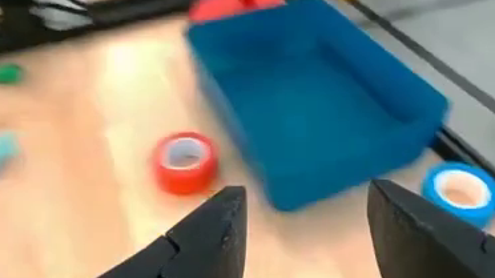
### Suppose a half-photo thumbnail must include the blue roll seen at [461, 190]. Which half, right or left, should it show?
right

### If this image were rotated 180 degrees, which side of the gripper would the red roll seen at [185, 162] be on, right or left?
right

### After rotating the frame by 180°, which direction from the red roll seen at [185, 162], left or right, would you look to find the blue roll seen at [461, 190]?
left

